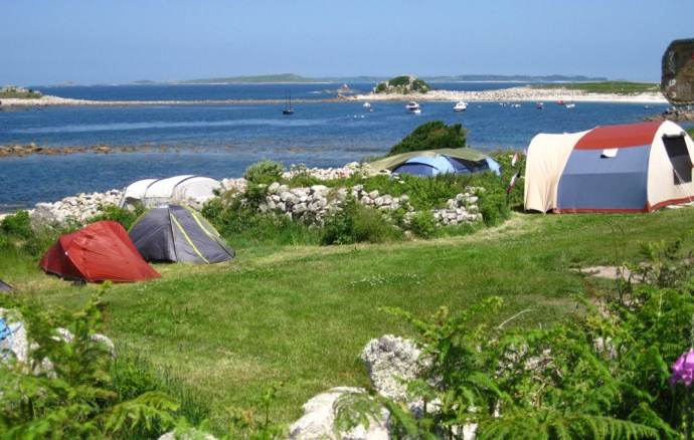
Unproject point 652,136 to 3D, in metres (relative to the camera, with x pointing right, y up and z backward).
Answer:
(8.04, 2.21, -17.31)

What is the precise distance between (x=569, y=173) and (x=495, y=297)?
49.7ft

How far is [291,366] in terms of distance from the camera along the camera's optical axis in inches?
275

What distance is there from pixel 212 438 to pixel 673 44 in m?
2.81

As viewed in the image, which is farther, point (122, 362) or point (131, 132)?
point (131, 132)

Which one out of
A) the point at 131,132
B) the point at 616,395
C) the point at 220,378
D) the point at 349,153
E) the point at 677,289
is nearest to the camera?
the point at 616,395

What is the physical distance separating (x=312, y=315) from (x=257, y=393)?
9.69ft

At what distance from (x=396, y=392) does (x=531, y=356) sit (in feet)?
3.15

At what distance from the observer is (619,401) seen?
3.59 meters

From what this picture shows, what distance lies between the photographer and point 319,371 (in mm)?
6781

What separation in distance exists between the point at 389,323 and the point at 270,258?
6.41 meters

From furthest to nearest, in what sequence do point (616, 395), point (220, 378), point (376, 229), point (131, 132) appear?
point (131, 132)
point (376, 229)
point (220, 378)
point (616, 395)

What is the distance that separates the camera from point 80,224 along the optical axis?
57.3ft

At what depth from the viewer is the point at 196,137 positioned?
61062 mm

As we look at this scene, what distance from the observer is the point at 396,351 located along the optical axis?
5.09 metres

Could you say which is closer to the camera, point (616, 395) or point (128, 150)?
point (616, 395)

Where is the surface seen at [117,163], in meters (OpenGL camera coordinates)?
(-15.25, 3.77, -43.62)

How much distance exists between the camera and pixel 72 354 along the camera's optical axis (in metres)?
3.07

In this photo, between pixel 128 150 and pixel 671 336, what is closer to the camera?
pixel 671 336

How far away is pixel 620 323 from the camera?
4.46 meters

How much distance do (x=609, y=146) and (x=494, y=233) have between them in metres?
4.99

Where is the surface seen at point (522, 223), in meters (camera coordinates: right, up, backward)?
(4.39, -0.09, -16.45)

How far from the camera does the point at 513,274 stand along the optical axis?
9.92 metres
